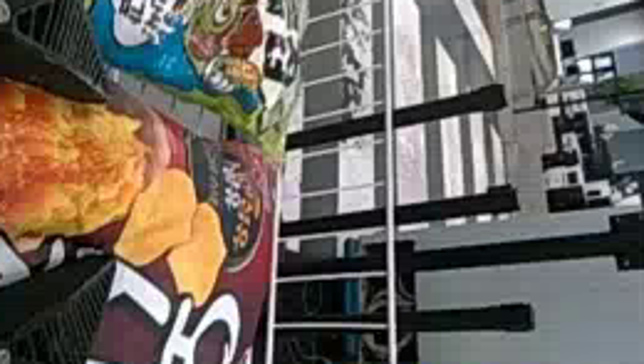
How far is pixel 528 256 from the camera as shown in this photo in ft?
3.829

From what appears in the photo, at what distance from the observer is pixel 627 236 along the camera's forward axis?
3.479 ft

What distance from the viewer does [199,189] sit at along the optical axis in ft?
0.753

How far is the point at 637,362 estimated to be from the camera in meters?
1.658

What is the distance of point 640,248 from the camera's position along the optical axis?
1050 mm

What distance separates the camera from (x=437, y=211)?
1.610 m

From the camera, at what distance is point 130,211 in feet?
0.657

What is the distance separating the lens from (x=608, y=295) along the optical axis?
1754 mm

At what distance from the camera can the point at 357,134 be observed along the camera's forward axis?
1.791 metres

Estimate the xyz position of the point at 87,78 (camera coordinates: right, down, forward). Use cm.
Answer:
(-7.6, -3.4, 17.1)
